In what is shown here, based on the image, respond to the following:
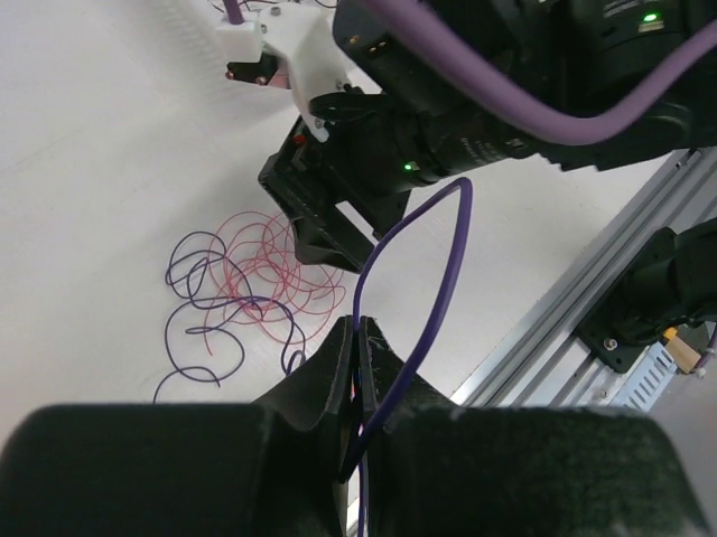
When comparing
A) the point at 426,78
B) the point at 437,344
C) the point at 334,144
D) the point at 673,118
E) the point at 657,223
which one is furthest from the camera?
the point at 657,223

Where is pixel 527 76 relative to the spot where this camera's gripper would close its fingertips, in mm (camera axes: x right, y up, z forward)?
(77, 102, 25)

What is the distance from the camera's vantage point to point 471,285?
0.46 m

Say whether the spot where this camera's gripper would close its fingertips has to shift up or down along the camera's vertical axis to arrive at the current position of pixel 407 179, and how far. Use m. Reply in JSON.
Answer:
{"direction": "up", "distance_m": 0.078}

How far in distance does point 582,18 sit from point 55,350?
44.8 centimetres

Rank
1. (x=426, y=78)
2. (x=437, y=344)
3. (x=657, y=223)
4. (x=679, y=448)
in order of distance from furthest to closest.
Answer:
(x=657, y=223)
(x=679, y=448)
(x=437, y=344)
(x=426, y=78)

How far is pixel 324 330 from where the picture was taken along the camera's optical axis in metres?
0.43

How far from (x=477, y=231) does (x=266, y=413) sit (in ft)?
1.55

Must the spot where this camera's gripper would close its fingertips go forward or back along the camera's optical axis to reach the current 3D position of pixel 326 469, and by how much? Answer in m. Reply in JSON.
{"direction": "back", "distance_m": 0.098}

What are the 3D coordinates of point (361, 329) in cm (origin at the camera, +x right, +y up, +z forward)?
(0.4, -1.4, 12.7)

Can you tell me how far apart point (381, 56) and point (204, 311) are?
0.31 metres

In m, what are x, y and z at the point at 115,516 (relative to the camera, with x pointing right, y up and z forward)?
(-0.015, -0.015, 0.029)

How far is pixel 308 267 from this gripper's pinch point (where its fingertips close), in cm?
29.6

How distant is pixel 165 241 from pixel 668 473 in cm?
44.8

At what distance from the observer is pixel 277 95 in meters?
0.49

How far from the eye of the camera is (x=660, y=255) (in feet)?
1.65

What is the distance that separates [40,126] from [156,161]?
0.12 m

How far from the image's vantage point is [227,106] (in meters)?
0.48

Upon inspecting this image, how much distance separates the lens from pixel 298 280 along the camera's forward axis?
17.22 inches

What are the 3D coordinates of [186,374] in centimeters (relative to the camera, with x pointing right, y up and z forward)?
(-14.5, -8.4, 40.0)

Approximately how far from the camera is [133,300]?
1.340 feet

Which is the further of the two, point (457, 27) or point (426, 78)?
point (426, 78)

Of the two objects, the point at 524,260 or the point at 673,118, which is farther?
the point at 524,260

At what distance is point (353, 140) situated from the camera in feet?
0.87

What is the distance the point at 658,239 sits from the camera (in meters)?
0.51

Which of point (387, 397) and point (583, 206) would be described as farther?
point (583, 206)

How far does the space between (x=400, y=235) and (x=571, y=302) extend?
21.0 cm
